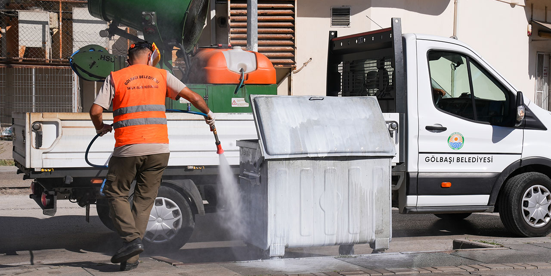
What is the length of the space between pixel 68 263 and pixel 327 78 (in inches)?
164

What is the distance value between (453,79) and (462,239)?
1.70m

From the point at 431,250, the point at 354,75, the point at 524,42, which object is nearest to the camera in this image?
the point at 431,250

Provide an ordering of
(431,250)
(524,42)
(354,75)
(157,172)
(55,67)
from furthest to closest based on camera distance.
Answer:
(524,42) → (55,67) → (354,75) → (431,250) → (157,172)

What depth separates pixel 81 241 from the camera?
6812 mm

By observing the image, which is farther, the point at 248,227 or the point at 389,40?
the point at 389,40

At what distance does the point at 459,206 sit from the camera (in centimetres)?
655

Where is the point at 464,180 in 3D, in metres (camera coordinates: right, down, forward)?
(1.98, 0.44, 6.51)

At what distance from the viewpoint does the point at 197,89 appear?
6586 millimetres

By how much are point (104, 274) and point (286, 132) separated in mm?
1770

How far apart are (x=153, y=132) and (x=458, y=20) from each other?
45.8ft

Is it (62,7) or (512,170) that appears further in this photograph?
(62,7)

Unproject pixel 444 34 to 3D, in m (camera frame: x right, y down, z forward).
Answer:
(4.61, -2.83, 17.03)

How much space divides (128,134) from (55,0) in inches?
486

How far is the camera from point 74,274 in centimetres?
446

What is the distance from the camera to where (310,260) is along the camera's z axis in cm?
499

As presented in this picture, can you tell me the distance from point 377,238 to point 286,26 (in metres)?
11.1

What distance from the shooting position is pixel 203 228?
770cm

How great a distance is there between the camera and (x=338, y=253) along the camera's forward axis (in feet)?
19.1

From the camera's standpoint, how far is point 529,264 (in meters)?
5.00

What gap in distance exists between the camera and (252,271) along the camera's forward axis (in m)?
4.61

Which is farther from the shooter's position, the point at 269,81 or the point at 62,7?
the point at 62,7

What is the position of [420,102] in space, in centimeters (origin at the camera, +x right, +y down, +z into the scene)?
(149, -36, 638)
